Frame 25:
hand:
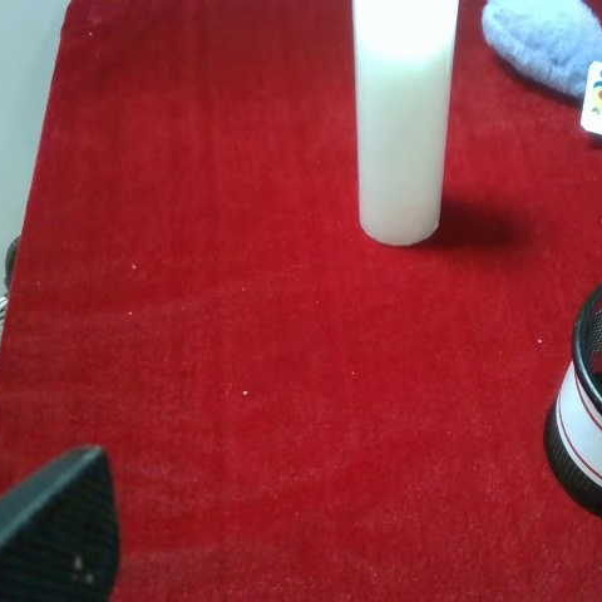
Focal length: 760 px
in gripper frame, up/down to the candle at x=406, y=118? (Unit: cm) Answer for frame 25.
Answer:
1.4 cm up
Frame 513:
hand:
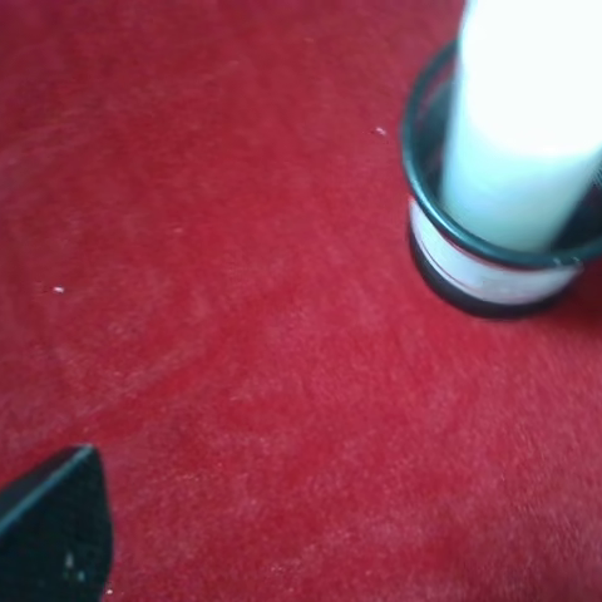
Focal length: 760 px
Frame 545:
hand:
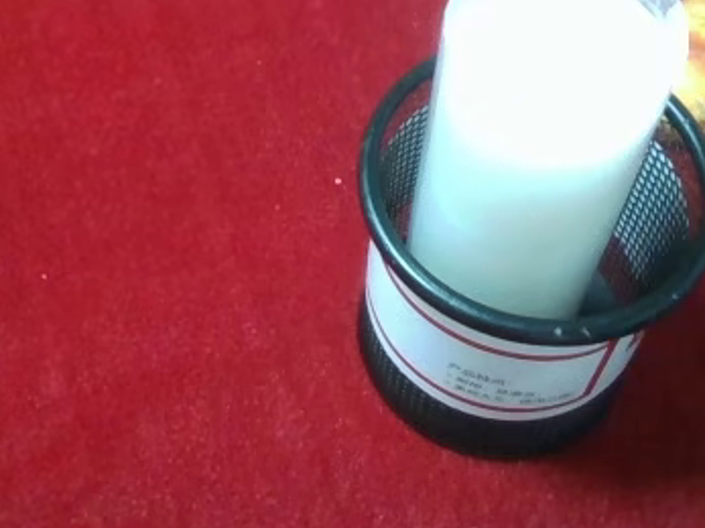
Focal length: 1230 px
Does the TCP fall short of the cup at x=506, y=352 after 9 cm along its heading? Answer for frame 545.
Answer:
yes
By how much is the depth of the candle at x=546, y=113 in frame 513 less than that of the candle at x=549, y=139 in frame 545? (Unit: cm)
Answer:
6.0 cm
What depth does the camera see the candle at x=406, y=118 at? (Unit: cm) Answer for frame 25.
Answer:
37.2 cm
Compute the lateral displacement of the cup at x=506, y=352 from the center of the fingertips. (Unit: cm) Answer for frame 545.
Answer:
6.9 cm to the right
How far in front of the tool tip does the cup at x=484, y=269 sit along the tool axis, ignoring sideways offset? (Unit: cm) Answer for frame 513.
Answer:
14.8 cm
